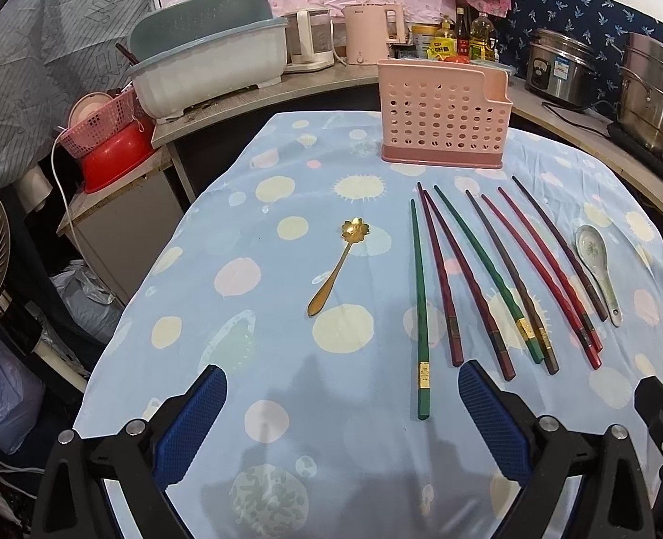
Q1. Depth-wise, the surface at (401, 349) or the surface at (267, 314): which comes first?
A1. It's the surface at (401, 349).

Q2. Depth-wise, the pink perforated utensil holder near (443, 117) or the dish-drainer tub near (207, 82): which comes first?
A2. It's the pink perforated utensil holder.

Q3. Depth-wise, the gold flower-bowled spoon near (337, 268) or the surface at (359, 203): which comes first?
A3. It's the gold flower-bowled spoon near (337, 268).

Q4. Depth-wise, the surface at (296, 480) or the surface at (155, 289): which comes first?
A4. It's the surface at (296, 480).

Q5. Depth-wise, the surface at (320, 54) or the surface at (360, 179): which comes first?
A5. It's the surface at (360, 179).

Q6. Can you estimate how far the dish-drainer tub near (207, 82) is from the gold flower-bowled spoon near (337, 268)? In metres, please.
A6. My estimate is 0.600 m.

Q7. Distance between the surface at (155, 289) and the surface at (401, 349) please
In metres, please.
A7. Roughly 0.247 m in a straight line.

